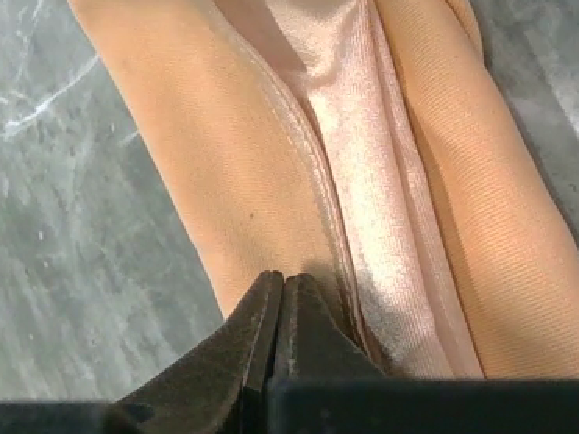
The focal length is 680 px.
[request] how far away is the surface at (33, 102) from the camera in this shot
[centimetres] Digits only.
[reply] 25.5
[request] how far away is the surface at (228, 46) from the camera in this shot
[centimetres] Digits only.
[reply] 14.6
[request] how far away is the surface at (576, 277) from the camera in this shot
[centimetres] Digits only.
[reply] 11.1
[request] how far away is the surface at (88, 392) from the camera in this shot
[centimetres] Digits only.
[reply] 24.5
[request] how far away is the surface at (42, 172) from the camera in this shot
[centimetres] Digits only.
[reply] 25.5
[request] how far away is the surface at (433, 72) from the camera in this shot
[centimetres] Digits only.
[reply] 12.2
